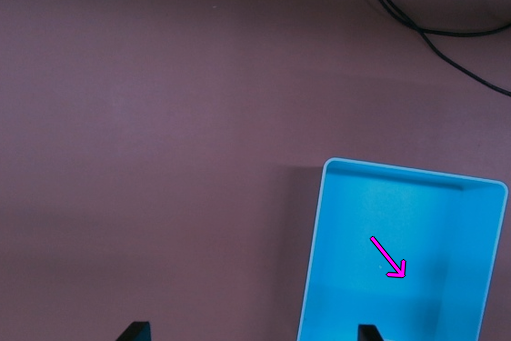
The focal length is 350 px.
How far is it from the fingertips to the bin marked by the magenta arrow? Distance is 17.4 in.
